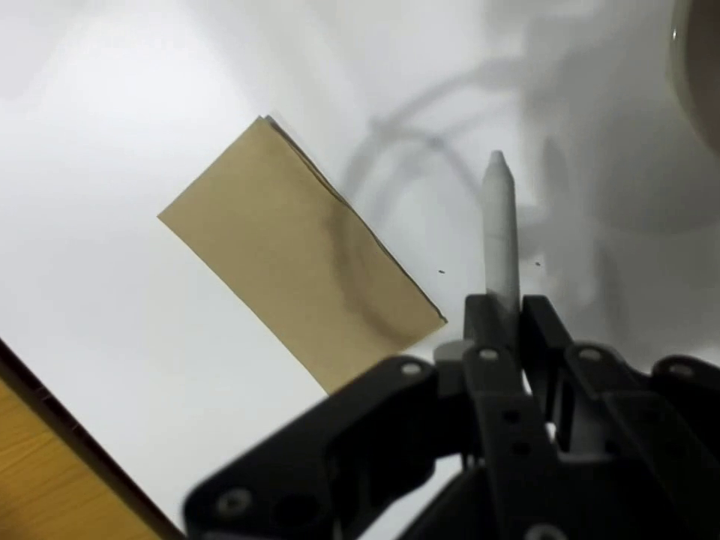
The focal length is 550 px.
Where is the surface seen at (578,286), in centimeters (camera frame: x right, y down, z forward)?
(13.1, 1.0, 31.9)

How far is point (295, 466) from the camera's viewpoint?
0.09m

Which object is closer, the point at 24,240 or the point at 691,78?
the point at 691,78

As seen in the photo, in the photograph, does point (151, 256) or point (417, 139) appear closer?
point (417, 139)

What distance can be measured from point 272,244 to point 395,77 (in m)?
0.13

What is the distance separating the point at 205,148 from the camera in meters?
0.33

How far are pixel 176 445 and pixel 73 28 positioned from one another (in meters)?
0.31

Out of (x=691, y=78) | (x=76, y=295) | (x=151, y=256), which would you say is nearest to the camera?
(x=691, y=78)

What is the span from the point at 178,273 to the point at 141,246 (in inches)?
1.15

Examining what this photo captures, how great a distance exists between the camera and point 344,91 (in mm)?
301

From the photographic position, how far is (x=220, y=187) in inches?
13.49

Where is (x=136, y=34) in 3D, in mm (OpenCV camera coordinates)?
(-122, -129, 313)

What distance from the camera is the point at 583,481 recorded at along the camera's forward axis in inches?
3.45

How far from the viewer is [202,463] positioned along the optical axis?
45.9cm

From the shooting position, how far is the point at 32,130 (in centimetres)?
35.6

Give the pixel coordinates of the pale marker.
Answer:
[501, 225]

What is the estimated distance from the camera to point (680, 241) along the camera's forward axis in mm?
294

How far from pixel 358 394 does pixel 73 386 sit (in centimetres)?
41.2
